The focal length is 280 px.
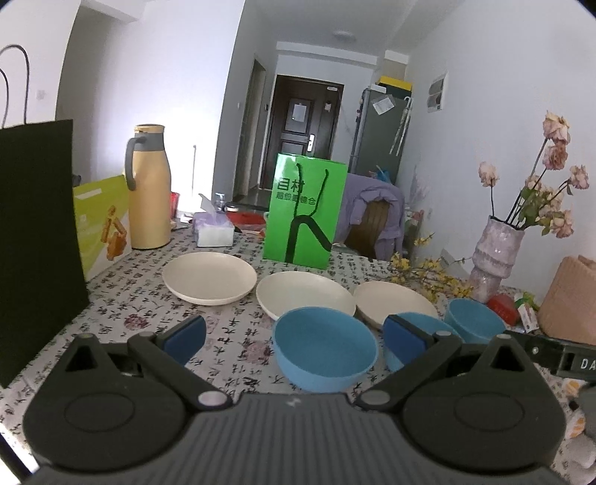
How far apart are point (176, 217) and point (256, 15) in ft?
9.170

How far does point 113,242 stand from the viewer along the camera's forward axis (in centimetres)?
56.4

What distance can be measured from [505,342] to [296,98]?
17.674 feet

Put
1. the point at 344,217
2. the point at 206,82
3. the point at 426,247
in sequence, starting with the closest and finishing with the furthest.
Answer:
the point at 344,217 → the point at 426,247 → the point at 206,82

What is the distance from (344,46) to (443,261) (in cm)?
398.7

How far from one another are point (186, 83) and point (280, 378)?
3.208m

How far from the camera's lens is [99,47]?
234.3 cm

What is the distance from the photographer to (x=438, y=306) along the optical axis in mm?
659

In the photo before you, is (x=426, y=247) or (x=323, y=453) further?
(x=426, y=247)

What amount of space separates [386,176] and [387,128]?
65.4cm

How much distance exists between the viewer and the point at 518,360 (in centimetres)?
6.2

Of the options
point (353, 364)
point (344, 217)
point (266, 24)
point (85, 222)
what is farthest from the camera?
point (266, 24)

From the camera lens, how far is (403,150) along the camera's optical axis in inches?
120.56

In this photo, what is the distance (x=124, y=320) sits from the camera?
1.387 ft

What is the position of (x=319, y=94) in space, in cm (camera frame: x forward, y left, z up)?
(458.8, -44.9, 284.3)

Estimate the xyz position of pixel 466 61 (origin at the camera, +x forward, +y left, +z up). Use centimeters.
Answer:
(147.6, -132.4, 144.2)

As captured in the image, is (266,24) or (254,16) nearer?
(254,16)

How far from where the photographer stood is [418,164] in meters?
2.495

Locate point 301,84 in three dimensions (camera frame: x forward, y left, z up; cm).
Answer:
(454.4, -11.2, 305.2)

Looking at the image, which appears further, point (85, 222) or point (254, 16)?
point (254, 16)

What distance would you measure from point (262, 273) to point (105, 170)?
360.5cm

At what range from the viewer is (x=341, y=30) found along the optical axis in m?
3.037

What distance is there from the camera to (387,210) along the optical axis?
4.533 ft
